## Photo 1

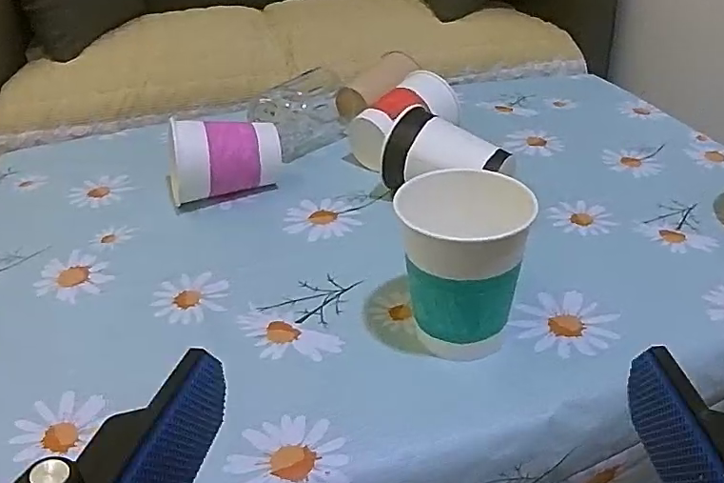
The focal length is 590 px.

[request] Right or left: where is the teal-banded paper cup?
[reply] right
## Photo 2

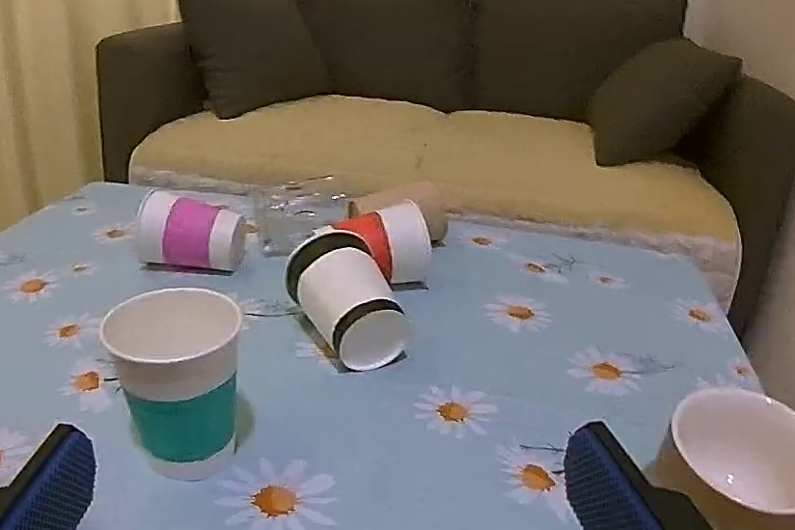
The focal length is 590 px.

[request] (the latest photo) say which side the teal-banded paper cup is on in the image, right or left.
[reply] left
